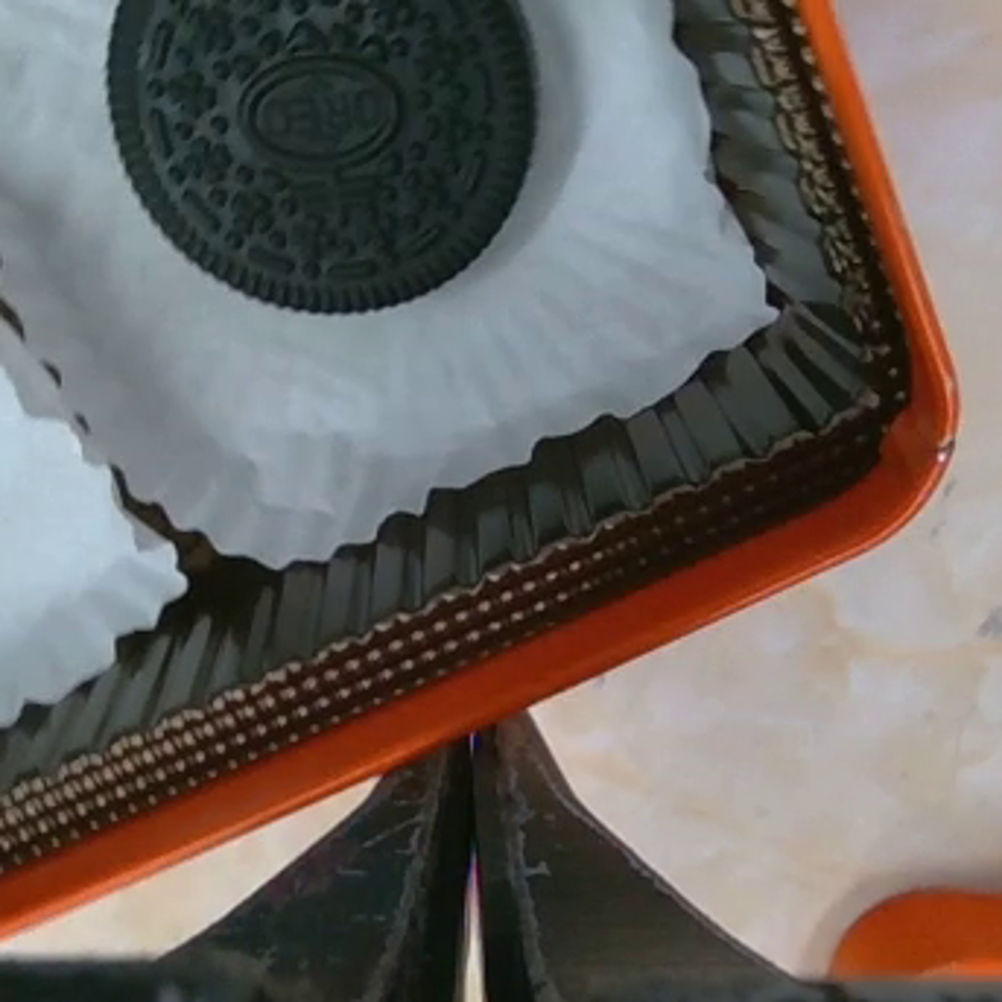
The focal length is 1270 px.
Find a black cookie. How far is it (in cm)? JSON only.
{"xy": [322, 54], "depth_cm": 13.5}
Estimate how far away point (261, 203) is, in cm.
14.0
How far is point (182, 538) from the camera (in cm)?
15.8
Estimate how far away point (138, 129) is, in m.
0.14
